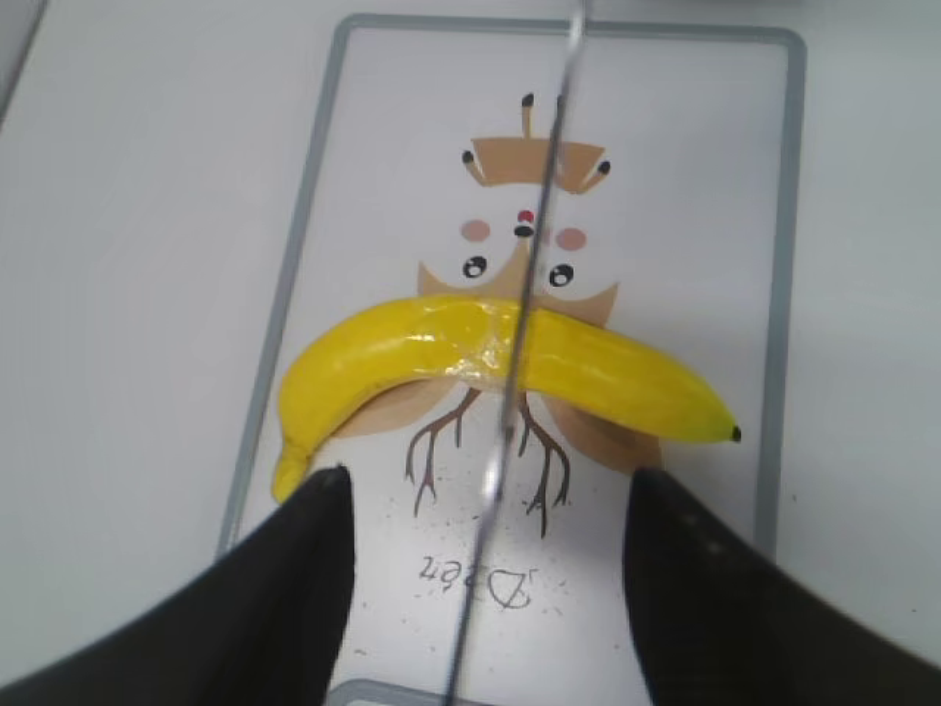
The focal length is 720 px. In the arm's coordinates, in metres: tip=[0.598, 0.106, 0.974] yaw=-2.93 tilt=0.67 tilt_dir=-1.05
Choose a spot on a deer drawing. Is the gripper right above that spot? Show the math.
Deer drawing: pixel (522, 237)
Spot straight below the gripper: (585, 536)
Error right in the picture: about -0.025 m
Error up in the picture: about 0.132 m
Picture right, in the arm's axes = (cos(yaw), sin(yaw)) = (cos(-2.93), sin(-2.93)) = (-0.978, -0.210)
Picture up, in the arm's axes = (-sin(yaw), cos(yaw)) = (0.210, -0.978)
Move = error right * picture right + error up * picture up = -0.025 * (-0.978, -0.210) + 0.132 * (0.210, -0.978) = (0.052, -0.124) m
Goal = tip + move = (0.598, 0.106) + (0.052, -0.124) = (0.650, -0.018) m
Distance to move = sqrt(0.052^2 + (-0.124)^2) = 0.134 m
Lined up (within 0.02 m)? 0.134 >= 0.02, so no
